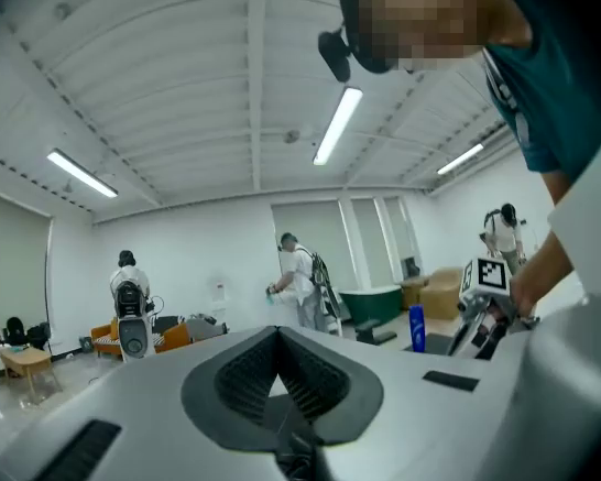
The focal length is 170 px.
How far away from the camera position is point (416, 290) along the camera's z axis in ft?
8.827

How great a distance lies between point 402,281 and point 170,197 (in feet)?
17.147

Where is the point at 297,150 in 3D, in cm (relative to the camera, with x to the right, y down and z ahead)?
(-2.1, -143.4, 246.6)

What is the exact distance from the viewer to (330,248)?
11.844 ft

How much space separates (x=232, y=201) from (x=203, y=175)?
0.801m

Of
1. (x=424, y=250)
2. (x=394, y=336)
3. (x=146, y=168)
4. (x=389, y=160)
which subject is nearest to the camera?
(x=394, y=336)

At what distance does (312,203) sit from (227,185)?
185.3 cm

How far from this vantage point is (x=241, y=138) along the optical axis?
6.322 feet

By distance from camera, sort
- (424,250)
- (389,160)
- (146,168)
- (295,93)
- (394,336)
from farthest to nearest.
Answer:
(424,250) > (389,160) > (146,168) > (295,93) > (394,336)

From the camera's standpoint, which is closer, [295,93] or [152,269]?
[295,93]

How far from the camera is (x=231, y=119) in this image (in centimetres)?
159.0

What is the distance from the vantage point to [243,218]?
121.63 inches

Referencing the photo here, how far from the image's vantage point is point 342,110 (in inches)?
58.82

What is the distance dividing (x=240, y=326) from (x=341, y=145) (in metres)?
3.541

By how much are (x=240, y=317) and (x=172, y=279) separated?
145.3cm

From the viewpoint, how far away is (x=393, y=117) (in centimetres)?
198.0

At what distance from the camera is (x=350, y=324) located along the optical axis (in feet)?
9.413

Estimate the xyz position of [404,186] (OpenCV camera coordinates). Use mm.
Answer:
(2822, -1448, 4087)

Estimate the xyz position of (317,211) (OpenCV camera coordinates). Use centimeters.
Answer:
(38.6, -64.2, 371.5)

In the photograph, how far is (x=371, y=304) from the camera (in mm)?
2554

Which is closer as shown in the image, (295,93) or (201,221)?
(295,93)

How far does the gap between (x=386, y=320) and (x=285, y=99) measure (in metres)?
3.598

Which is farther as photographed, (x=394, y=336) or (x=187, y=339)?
(x=187, y=339)
